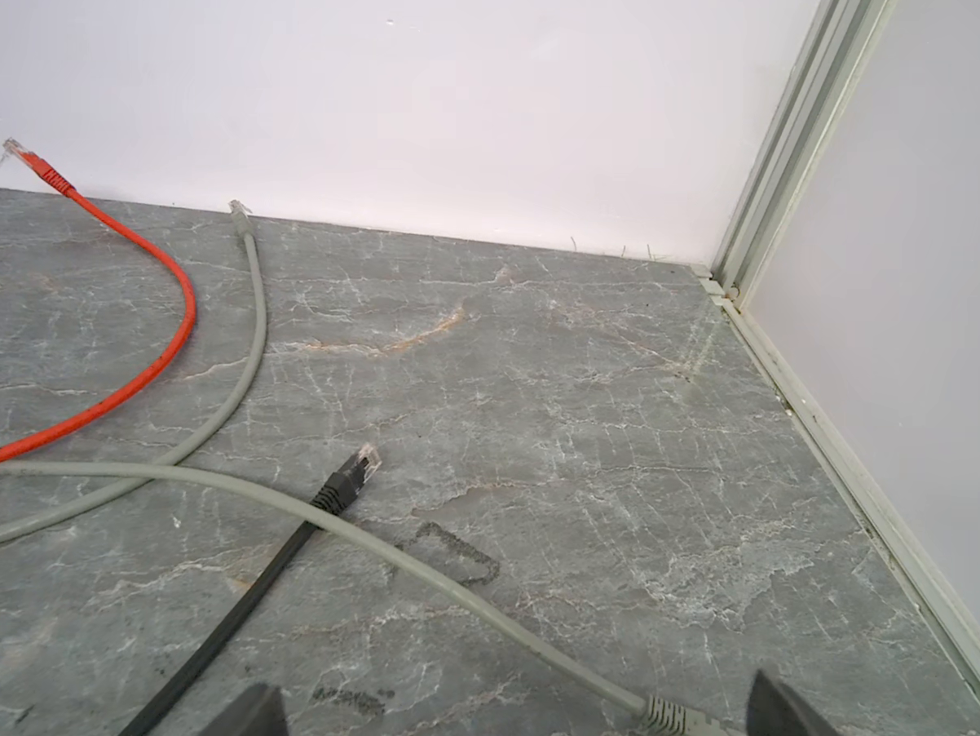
Is the grey plug near x=678, y=717 left or right of the gripper, and by how much (centimetres)? Roughly is fine.

The lateral offset of the grey plug near x=678, y=717 from the gripper fingertips is 6 centimetres right.

gripper to the black plug near x=351, y=479: go left or go right?

Relative to the gripper, the black plug near x=351, y=479 is on the left.

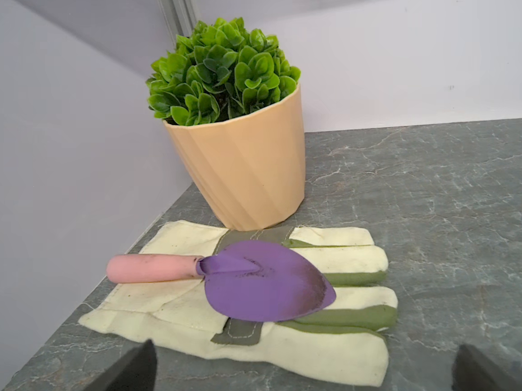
Is the potted plant near x=234, y=132 left or right of the gripper, and by how much (centimetres)? Roughly is fine.

The lateral offset of the potted plant near x=234, y=132 from the gripper fingertips is 5 centimetres left.

gripper to the purple trowel near x=262, y=282: go left or go right?

Relative to the gripper, the purple trowel near x=262, y=282 is on the left.

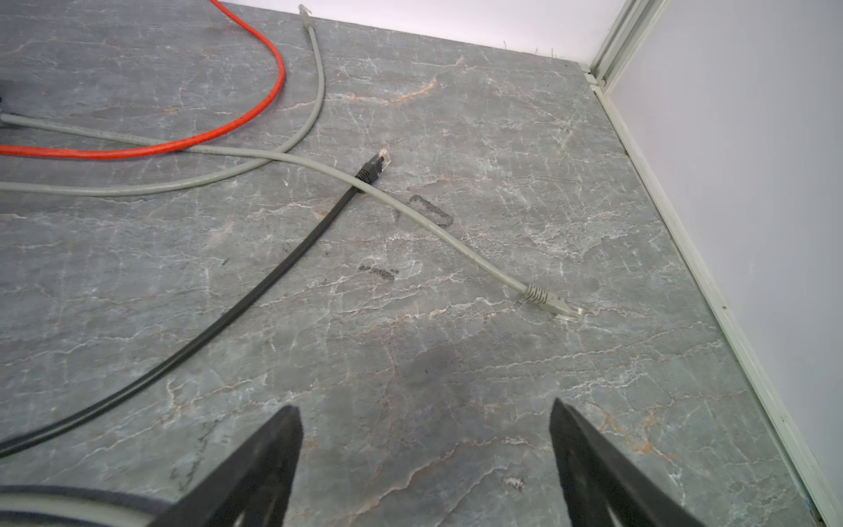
Is the loose grey plug near x=549, y=303 left or right of the gripper, and by how much (centimetres)? Roughly is fine.

The lateral offset of the loose grey plug near x=549, y=303 from the gripper fingertips is 9 centimetres right.

gripper to the loose black plug near x=373, y=166: go left or go right?

Relative to the gripper, the loose black plug near x=373, y=166 is on the left.

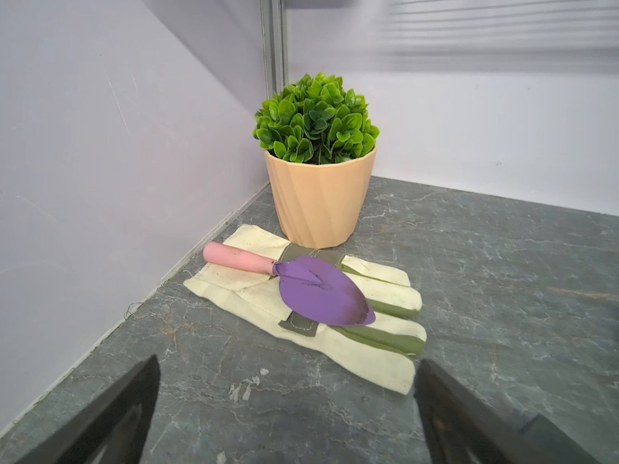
Is the pink handle left or right of the gripper, and by how much (centimetres)? Roughly is fine.

The lateral offset of the pink handle from the gripper fingertips is 5 centimetres left.

gripper to the peach ribbed pot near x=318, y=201: go left or go right?

Relative to the gripper, the peach ribbed pot is on the right.

